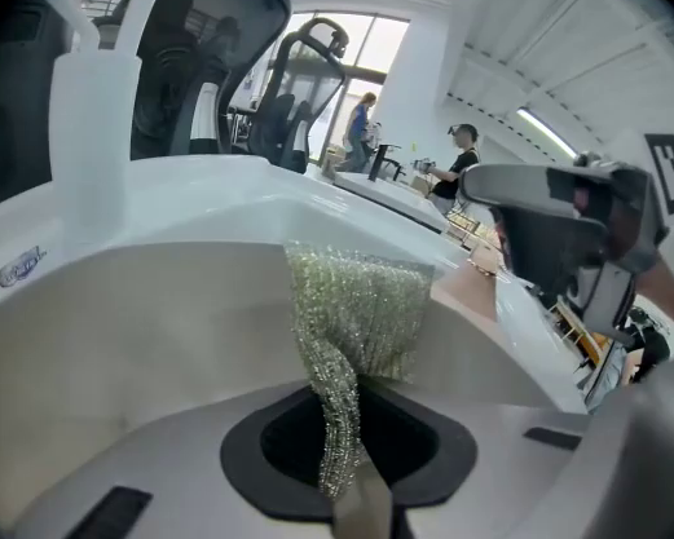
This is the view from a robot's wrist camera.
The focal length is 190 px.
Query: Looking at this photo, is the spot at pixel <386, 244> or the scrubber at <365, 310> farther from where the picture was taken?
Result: spot at pixel <386, 244>
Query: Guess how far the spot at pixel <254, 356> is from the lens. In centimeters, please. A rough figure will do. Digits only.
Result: 12
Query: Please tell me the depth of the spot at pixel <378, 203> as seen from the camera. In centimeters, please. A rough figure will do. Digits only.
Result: 61
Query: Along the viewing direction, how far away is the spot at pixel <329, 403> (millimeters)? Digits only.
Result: 76
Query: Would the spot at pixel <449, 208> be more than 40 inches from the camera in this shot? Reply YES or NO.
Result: YES.
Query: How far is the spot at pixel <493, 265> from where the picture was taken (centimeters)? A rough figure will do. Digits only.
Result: 16
